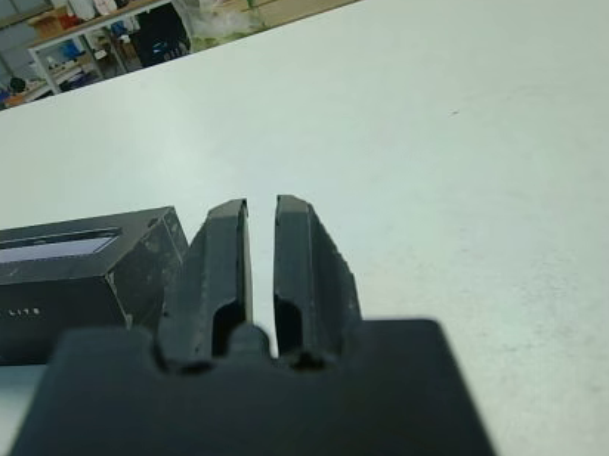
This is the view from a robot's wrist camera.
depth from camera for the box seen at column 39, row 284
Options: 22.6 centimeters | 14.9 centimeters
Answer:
14.9 centimeters
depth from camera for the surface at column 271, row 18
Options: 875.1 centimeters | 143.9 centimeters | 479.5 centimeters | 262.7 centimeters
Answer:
262.7 centimeters
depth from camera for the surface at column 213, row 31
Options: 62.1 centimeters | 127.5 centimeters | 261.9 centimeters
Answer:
261.9 centimeters
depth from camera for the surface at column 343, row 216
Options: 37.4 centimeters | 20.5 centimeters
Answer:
20.5 centimeters
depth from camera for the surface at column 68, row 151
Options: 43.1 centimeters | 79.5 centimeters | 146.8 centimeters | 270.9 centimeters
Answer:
43.1 centimeters
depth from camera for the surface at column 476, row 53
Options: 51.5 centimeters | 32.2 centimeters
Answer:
32.2 centimeters
